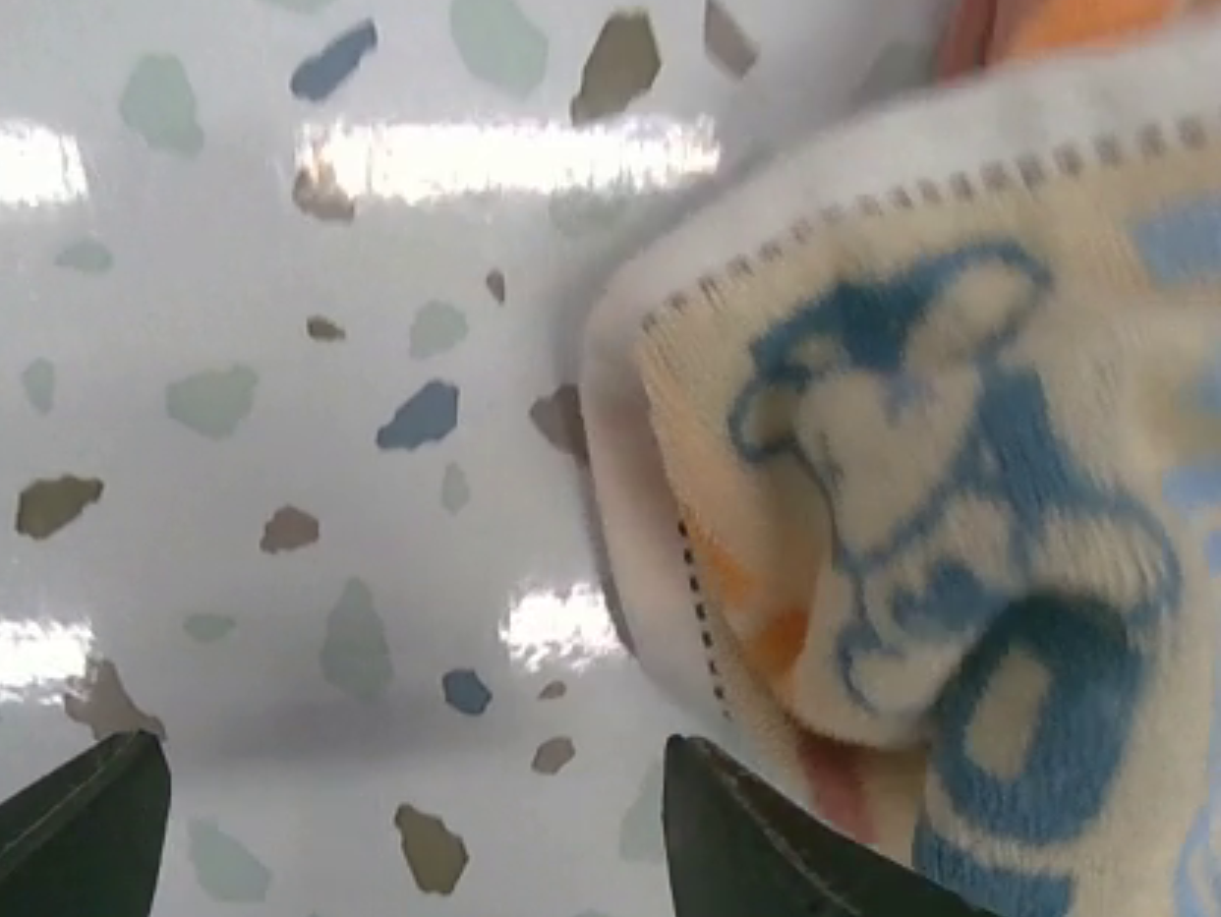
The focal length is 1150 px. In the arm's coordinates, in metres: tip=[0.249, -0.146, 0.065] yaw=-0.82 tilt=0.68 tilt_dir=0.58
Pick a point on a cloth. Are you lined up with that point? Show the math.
Cloth: at (995, 420)
Spot straight below the gripper: (379, 653)
Offset right in the image ~ 0.071 m
Offset up in the image ~ 0.044 m
Image right, in the arm's axes = (cos(yaw), sin(yaw)) = (cos(-0.82), sin(-0.82)) = (0.682, -0.731)
Image up, in the arm's axes = (-sin(yaw), cos(yaw)) = (0.731, 0.682)
Move = offset right * image right + offset up * image up = 0.071 * (0.682, -0.731) + 0.044 * (0.731, 0.682) = (0.081, -0.022) m
Target = tip + move = (0.249, -0.146) + (0.081, -0.022) = (0.330, -0.168) m
Length of the move = sqrt(0.081**2 + (-0.022)**2) = 0.084 m
Lined up (within 0.02 m)? 0.084 >= 0.02, so no
